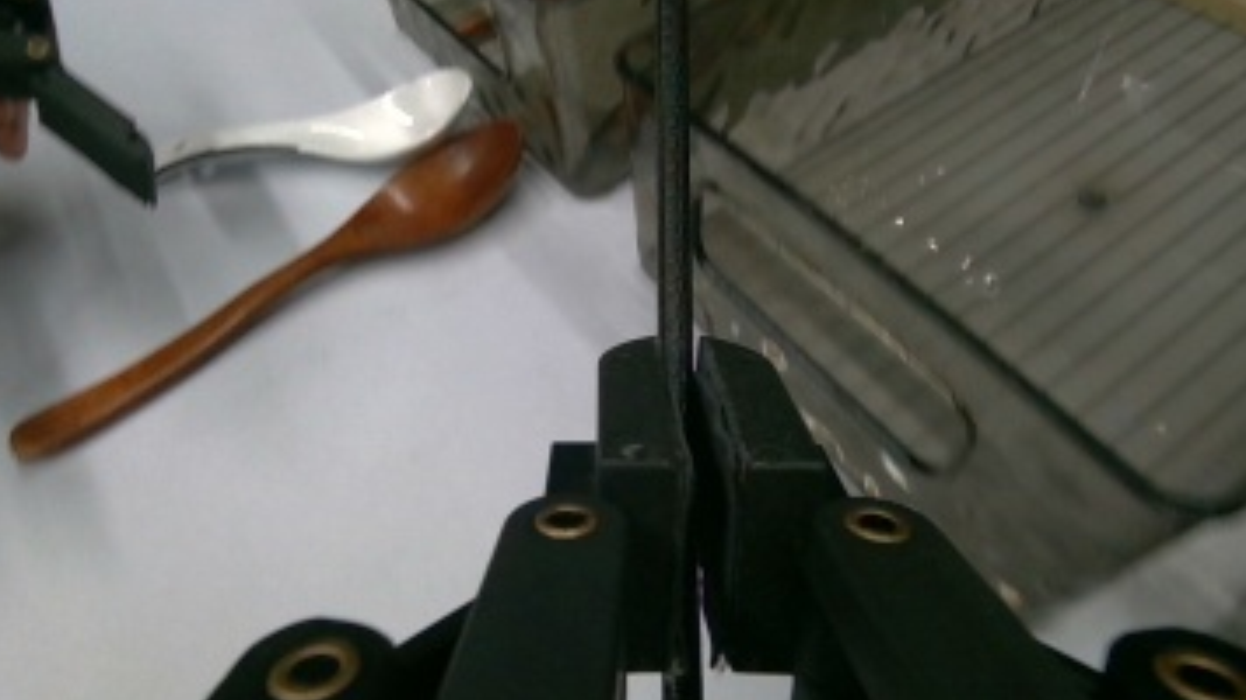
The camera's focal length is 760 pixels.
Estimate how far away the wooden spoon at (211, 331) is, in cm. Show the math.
Physical size ≈ 17.8 cm
Endpoints: (14, 450), (518, 148)
Size in the image = sqrt((518 - 14)^2 + (450 - 148)^2) = 588 px
Depth = focal length * physical size / size in the image = 760 * 17.8 / 588 = 23.0 cm
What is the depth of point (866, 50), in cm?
24.9
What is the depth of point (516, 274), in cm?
24.9
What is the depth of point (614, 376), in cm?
9.5
